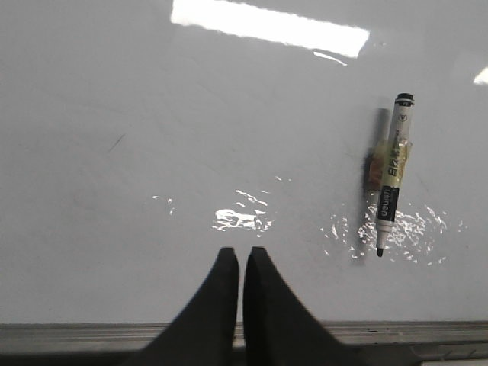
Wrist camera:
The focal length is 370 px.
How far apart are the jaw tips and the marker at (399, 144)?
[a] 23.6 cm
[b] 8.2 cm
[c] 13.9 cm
[a] 23.6 cm
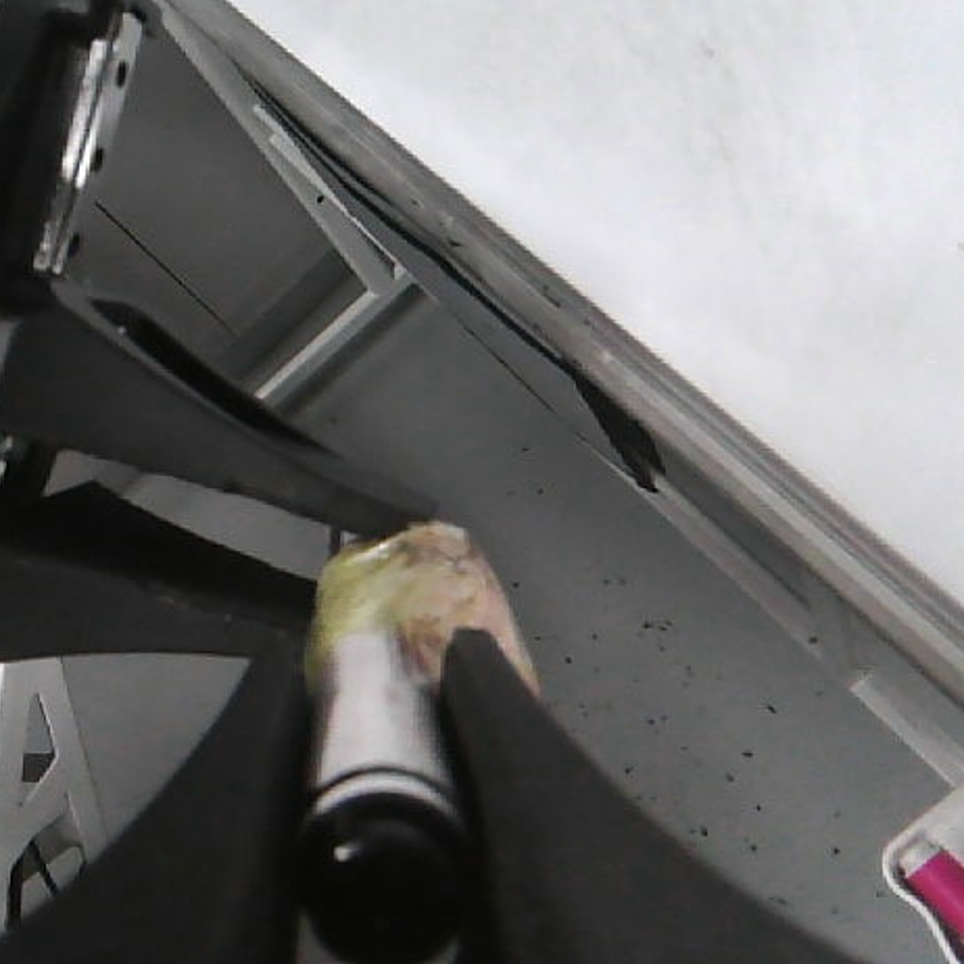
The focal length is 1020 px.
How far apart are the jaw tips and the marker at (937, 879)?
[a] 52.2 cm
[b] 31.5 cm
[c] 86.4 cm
[b] 31.5 cm
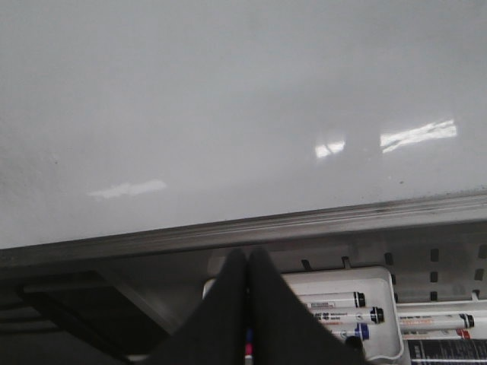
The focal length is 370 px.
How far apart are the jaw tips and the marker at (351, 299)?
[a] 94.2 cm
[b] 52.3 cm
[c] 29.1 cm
[c] 29.1 cm
